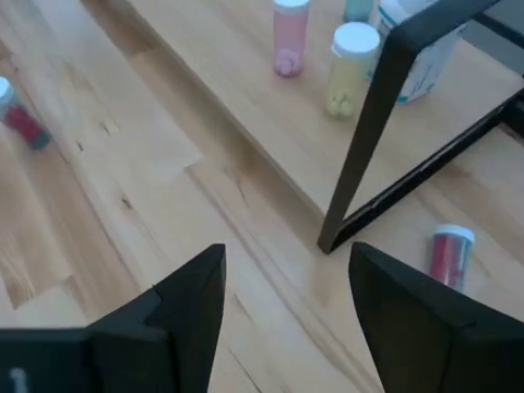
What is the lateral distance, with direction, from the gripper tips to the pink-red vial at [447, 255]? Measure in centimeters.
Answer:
Roughly 11.8cm to the right.
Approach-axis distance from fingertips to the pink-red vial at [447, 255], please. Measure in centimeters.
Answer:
About 11.2cm along the axis.
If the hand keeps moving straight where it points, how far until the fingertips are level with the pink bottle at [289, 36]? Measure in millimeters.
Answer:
Roughly 174mm.
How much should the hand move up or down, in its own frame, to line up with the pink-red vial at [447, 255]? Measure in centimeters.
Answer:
Shift 6.3cm down.
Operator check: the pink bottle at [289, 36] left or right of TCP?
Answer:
Right for the pink bottle at [289, 36].
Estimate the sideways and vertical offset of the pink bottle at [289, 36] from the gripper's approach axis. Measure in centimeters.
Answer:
Move the gripper 1.3cm to the right and 7.5cm up.
